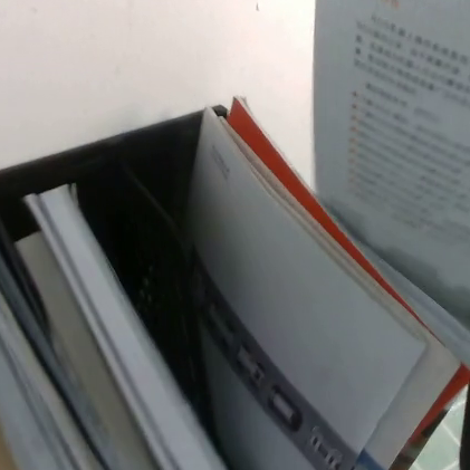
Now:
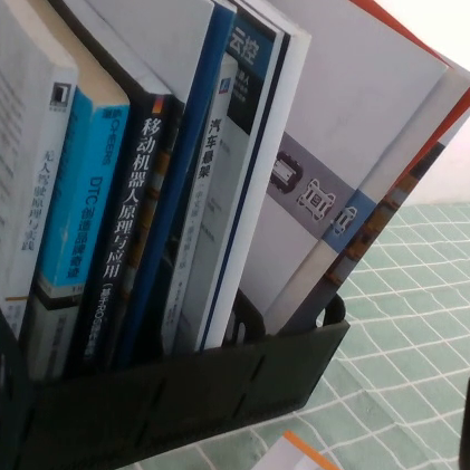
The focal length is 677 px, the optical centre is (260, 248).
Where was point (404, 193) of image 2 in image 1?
[419, 449]
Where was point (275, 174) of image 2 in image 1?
[276, 407]
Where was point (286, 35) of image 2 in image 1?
out of view
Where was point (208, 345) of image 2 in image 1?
out of view
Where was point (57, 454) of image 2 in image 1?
out of view
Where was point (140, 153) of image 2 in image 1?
out of view
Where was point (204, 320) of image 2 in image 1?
out of view
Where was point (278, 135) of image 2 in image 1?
out of view
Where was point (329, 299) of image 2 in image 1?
out of view
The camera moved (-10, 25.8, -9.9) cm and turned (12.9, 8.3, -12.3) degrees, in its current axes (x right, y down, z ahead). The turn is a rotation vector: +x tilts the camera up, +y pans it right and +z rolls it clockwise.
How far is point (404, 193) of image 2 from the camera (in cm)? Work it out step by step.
In image 1: (419, 449)
Lens distortion: small
With the camera's turn undone = (419, 449) rotated by (-12.9, -8.3, 12.3) degrees = (262, 645)
Parallax in y = 645 − 193 = 452 px
Pixels from centre = 645 − 248 = 397 px
Depth = (focal length × move down − pixels from centre × move ahead) / parallax = (677 × 25.8 − 397 × (-9.9)) / 452 = (17466.6 − (-3930.3)) / 452 = 21396.9 / 452 = 47.3 cm
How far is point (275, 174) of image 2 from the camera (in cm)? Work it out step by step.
In image 1: (276, 407)
Lens distortion: small
With the camera's turn undone = (276, 407) rotated by (-12.9, -8.3, 12.3) degrees = (120, 570)
Parallax in y = 570 − 174 = 396 px
Pixels from centre = 570 − 248 = 322 px
Depth = (focal length × move down − pixels from centre × move ahead) / parallax = (677 × 25.8 − 322 × (-9.9)) / 396 = (17466.6 − (-3187.8)) / 396 = 20654.4 / 396 = 52.2 cm
